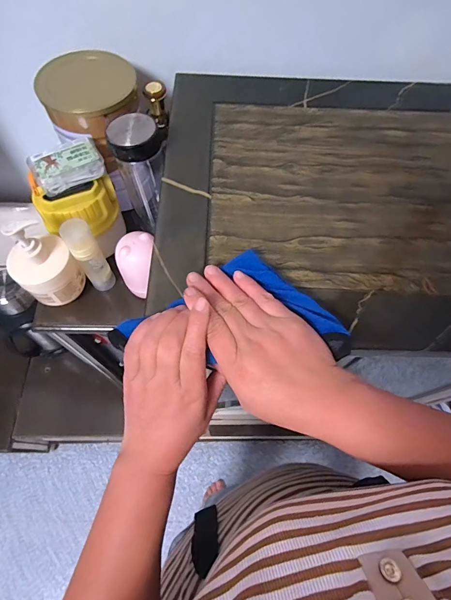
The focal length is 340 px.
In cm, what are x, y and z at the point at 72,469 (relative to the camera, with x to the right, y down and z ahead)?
(-58.2, 64.7, 129.5)

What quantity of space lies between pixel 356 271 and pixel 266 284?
0.365 feet

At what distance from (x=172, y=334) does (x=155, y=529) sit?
0.181m

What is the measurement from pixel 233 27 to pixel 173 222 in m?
0.781

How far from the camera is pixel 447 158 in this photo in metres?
0.458

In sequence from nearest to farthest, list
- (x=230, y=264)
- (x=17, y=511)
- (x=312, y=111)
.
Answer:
(x=230, y=264), (x=312, y=111), (x=17, y=511)

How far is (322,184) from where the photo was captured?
1.420 feet

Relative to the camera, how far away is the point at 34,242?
1.364 feet

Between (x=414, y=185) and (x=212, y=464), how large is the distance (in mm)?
1204

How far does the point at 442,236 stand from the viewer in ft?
1.326

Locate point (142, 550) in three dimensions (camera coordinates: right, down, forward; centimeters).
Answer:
(-7.3, 22.0, 29.8)

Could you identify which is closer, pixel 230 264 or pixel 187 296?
pixel 187 296

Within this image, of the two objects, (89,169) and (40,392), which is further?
(40,392)

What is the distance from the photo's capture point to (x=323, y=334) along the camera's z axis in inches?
12.71

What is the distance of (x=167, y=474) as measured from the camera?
1.059 ft

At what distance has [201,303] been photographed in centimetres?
30.3

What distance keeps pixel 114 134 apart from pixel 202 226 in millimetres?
157

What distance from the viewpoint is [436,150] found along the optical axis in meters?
0.462

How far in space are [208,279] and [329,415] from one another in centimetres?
16.9

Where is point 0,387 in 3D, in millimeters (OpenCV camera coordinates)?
(-755, 293, 1142)

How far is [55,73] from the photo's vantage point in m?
0.440

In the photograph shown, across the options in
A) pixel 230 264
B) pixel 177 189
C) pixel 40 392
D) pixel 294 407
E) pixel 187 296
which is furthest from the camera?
pixel 40 392
